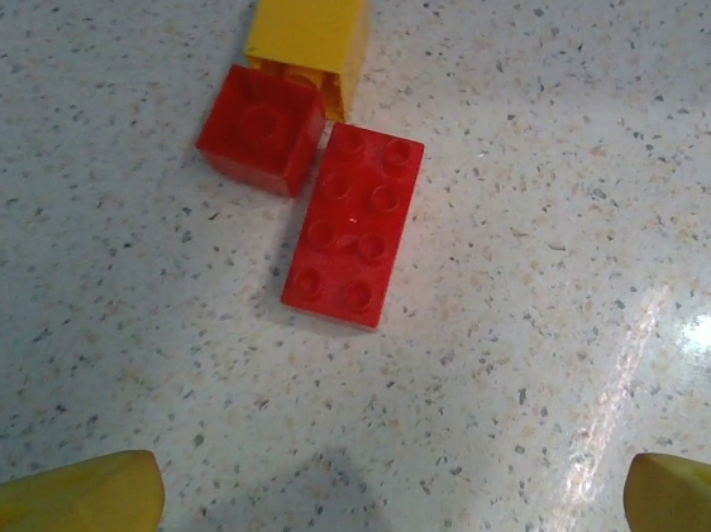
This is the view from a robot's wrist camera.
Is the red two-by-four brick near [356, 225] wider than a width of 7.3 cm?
No.
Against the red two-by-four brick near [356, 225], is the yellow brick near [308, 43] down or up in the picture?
Up.
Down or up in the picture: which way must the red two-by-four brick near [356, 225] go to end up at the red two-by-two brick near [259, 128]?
Up.
